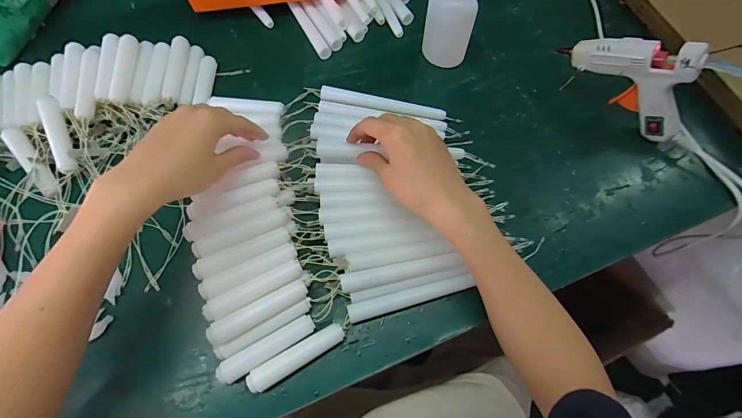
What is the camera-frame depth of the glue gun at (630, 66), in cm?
38.2
